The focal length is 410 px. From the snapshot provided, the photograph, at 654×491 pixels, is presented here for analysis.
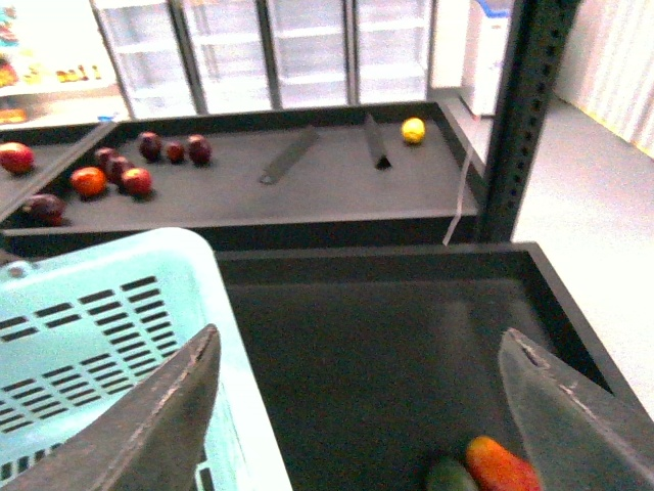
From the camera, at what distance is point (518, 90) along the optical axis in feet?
2.046

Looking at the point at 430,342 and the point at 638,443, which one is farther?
the point at 430,342

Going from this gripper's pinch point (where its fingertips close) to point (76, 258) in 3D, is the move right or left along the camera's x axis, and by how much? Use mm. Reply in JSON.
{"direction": "left", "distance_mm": 185}

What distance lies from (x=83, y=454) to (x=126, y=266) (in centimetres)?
25.2

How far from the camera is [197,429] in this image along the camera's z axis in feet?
0.271

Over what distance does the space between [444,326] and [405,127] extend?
0.845 metres

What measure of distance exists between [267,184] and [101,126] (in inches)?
32.84

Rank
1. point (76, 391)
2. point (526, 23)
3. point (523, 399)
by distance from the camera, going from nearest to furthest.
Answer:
1. point (523, 399)
2. point (76, 391)
3. point (526, 23)

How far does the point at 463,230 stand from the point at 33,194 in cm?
113.3

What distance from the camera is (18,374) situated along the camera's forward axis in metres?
0.318

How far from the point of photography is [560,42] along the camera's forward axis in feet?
1.857

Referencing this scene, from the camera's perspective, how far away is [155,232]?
300 mm

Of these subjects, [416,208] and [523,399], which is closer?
[523,399]

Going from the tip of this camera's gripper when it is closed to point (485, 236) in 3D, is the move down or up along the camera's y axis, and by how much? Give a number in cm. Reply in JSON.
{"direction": "up", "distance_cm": 5.0}

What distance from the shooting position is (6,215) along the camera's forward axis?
1024mm

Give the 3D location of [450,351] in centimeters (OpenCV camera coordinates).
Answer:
(20.4, 16.7, 67.1)

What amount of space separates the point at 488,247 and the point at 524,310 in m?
0.133

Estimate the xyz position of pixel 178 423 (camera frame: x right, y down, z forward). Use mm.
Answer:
(-27, 31, 73)

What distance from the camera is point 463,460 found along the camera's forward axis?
1.710 feet

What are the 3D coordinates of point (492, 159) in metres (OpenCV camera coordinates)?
(0.295, -0.163, 0.724)

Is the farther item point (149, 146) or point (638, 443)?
point (149, 146)

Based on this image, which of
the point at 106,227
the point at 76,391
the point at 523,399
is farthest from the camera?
the point at 106,227

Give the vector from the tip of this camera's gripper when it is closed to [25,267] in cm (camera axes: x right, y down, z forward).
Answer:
(-21.4, -1.1, 17.4)

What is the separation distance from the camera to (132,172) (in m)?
1.182

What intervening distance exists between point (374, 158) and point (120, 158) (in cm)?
78.1

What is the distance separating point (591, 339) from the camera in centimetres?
58.6

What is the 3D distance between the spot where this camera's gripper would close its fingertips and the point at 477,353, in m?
0.629
